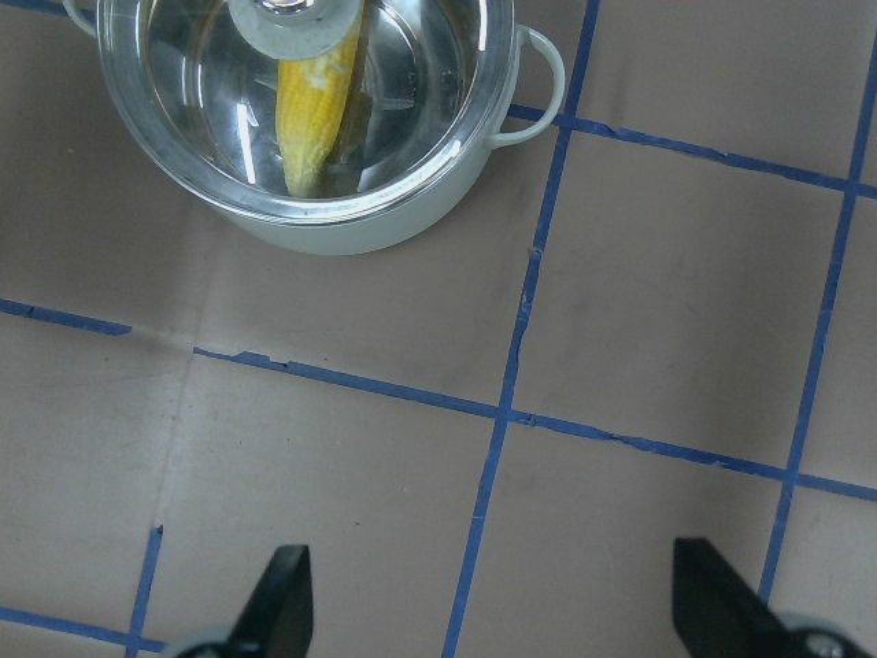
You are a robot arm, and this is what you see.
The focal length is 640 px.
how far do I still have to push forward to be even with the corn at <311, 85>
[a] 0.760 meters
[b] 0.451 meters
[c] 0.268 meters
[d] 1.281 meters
[c] 0.268 meters
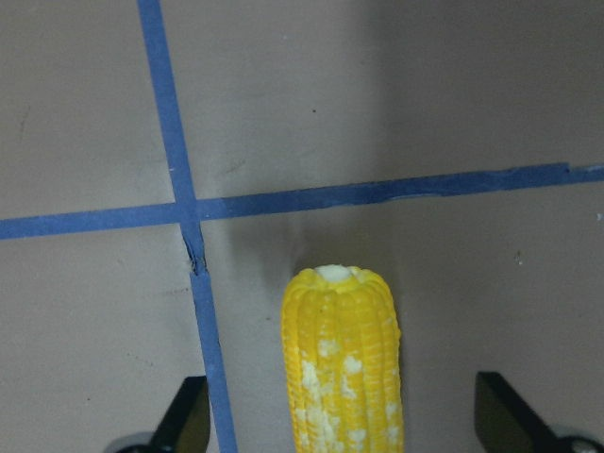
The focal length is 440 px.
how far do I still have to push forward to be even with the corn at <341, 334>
0.011 meters
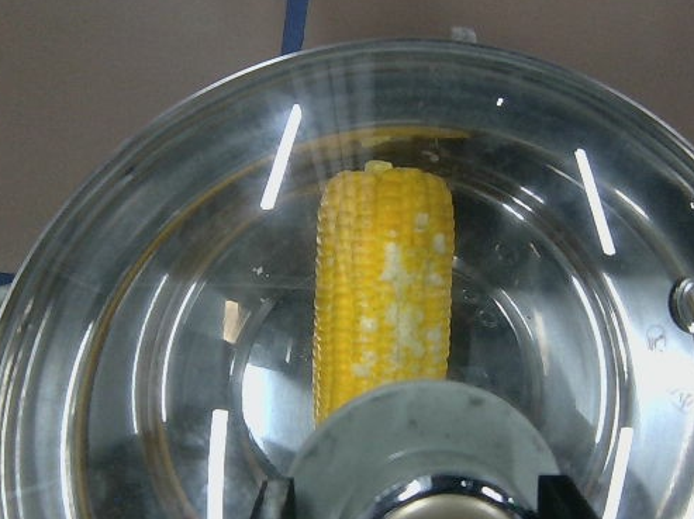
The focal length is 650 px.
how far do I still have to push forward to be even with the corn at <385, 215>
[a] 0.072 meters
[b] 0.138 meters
[a] 0.072 meters
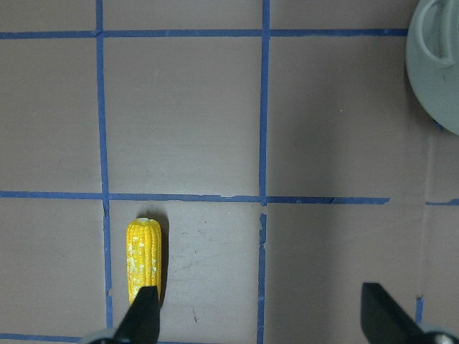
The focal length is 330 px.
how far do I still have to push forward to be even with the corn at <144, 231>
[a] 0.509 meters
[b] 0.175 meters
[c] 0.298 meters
[c] 0.298 meters
